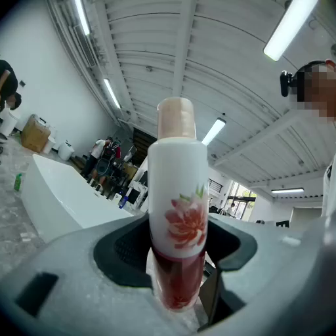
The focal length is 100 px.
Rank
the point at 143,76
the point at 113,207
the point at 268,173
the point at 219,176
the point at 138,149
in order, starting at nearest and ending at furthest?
the point at 113,207, the point at 143,76, the point at 268,173, the point at 138,149, the point at 219,176

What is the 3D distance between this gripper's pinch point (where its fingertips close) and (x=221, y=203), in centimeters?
714.6

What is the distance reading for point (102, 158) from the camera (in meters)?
2.654

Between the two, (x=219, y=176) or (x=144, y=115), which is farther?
(x=219, y=176)

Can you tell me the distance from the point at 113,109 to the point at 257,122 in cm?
510.1

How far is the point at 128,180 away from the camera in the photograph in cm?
381.8

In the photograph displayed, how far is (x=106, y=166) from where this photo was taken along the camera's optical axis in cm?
269.8

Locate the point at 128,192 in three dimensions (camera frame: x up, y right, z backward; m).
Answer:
(-0.750, -1.246, -2.987)

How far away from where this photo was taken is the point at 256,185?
10.199ft

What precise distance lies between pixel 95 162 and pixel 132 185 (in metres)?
1.453

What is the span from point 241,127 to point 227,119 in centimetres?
35.3

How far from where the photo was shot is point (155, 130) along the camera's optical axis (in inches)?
152.61

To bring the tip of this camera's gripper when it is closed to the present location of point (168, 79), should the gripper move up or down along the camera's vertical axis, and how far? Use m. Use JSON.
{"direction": "up", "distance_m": 1.879}

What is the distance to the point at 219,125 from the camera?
1685 millimetres

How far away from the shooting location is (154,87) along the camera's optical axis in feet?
6.561

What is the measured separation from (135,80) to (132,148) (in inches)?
104.64

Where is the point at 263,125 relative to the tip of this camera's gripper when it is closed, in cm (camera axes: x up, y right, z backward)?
(87.2, 178.6, -119.8)

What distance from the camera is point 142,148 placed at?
16.899 ft

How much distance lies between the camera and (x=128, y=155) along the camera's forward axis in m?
4.188

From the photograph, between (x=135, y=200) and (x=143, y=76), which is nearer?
(x=143, y=76)

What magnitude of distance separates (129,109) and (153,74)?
172.9 cm

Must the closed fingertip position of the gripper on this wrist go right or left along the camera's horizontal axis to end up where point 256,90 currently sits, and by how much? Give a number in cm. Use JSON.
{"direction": "right", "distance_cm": 130.8}

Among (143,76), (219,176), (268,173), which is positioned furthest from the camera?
(219,176)

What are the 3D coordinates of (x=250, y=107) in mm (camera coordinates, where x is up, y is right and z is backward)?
(1066, 1418, -1224)

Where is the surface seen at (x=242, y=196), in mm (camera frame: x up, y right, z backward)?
(-2042, 5144, -5703)

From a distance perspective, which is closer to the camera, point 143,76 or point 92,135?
point 143,76

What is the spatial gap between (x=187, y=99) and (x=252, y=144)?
1.755m
